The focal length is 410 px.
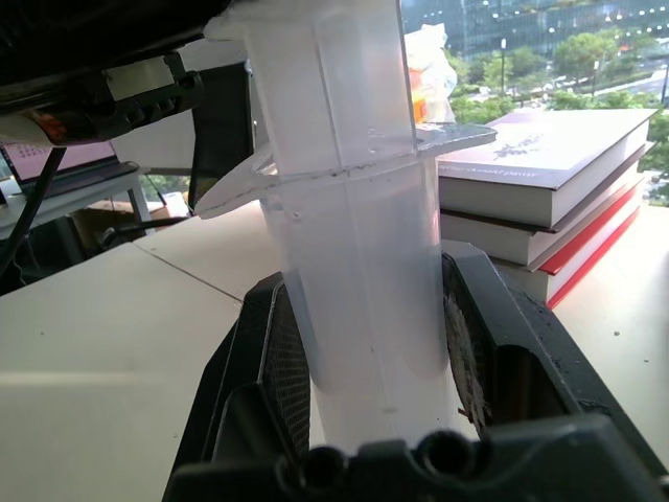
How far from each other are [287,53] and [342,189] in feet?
0.081

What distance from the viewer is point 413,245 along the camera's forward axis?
0.081m

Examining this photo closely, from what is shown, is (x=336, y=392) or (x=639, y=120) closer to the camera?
(x=336, y=392)

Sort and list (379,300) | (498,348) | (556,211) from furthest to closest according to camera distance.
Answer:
(556,211), (379,300), (498,348)

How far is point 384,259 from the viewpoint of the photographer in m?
0.080

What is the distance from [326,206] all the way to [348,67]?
0.024 meters

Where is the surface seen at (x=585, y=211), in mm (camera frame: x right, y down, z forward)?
(200, -30, 321)

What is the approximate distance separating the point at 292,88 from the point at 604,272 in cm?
37.3

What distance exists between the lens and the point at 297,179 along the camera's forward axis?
0.248 feet

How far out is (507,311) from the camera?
66 millimetres

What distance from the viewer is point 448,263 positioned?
84 millimetres

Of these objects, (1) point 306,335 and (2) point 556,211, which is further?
(2) point 556,211

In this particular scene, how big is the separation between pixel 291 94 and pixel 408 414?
7.2cm

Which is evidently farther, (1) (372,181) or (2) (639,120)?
(2) (639,120)

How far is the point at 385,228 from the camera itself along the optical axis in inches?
3.07

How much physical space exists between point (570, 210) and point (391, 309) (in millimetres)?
279

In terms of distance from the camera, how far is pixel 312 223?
7.8cm

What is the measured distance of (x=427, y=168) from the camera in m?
0.078

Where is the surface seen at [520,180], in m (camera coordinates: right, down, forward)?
(0.137, -0.051, 0.296)

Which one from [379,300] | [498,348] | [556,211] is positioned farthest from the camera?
[556,211]

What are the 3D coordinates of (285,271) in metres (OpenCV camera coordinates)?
(-0.009, 0.004, 0.086)

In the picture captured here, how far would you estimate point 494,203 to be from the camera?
1.029 ft

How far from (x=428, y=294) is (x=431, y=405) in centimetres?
2.8
